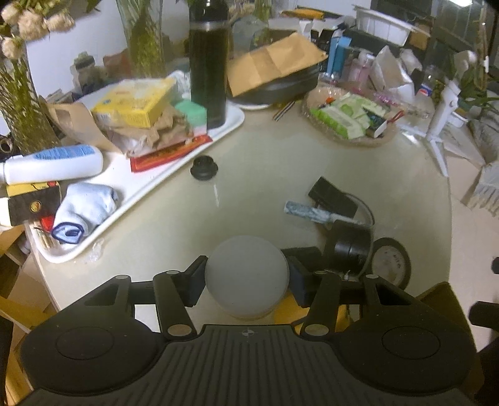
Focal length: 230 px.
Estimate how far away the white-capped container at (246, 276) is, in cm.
13.7
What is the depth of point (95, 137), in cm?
29.6
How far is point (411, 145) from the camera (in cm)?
44.7
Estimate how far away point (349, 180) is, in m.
0.350
